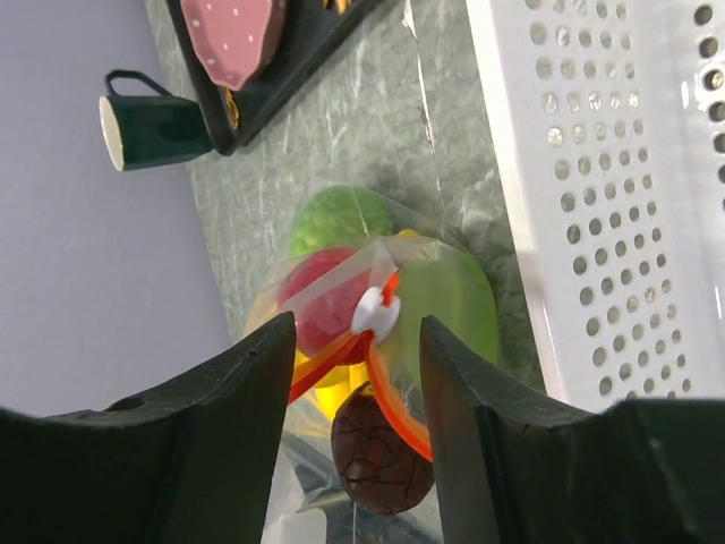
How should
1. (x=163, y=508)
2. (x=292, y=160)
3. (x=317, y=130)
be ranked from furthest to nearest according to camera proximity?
1. (x=292, y=160)
2. (x=317, y=130)
3. (x=163, y=508)

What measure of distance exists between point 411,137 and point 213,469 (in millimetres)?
261

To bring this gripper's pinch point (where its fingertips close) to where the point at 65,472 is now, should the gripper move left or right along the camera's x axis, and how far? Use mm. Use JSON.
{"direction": "left", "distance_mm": 25}

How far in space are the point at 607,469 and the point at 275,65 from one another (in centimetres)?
43.3

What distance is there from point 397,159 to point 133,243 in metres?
0.519

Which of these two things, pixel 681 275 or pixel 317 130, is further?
pixel 317 130

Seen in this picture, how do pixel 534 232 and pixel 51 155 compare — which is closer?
pixel 534 232

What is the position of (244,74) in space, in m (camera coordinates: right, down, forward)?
(-0.121, -0.185, 0.420)

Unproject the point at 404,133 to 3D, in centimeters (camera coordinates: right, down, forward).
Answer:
(2.3, -9.3, 30.3)

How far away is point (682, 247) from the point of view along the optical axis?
0.183 metres

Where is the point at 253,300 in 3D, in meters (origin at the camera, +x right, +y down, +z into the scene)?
(-0.161, 0.043, 0.605)

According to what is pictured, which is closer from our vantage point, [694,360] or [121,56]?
[694,360]

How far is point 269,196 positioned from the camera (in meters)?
0.486

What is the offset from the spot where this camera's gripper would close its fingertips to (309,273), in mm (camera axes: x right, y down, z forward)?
(-30, -16, 106)

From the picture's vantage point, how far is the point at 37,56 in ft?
1.956

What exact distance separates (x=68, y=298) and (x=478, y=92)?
0.628 m

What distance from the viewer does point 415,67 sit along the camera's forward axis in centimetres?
28.1

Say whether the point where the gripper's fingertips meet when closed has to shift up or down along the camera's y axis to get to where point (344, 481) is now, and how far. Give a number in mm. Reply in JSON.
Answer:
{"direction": "down", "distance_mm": 94}

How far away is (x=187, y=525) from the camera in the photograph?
0.230ft

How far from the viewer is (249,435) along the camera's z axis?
9.5 centimetres

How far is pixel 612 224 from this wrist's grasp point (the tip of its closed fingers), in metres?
0.105

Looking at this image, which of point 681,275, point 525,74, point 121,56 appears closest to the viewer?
point 525,74

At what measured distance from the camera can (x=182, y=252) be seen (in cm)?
71.0

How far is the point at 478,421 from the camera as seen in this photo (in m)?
0.067

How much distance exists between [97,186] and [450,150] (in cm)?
57.7

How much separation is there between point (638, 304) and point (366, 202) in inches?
6.99

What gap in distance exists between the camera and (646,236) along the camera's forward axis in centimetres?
17.8
